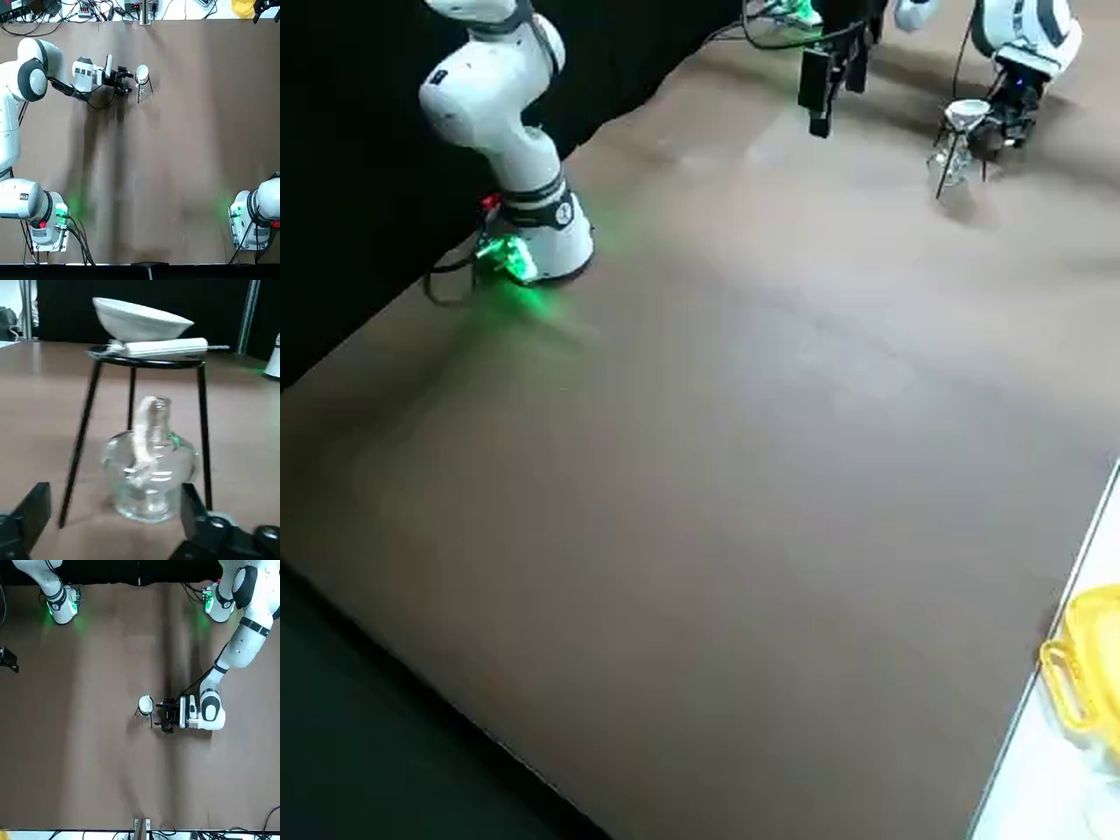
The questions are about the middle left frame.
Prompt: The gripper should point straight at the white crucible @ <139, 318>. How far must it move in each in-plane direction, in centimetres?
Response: 1.3 cm right, 10.3 cm up

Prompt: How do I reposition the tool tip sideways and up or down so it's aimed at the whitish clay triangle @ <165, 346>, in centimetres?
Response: 2.9 cm right, 8.6 cm up

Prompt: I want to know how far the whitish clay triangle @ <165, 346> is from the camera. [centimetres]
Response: 15.2 cm

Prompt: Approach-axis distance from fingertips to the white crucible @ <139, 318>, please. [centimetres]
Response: 0.8 cm

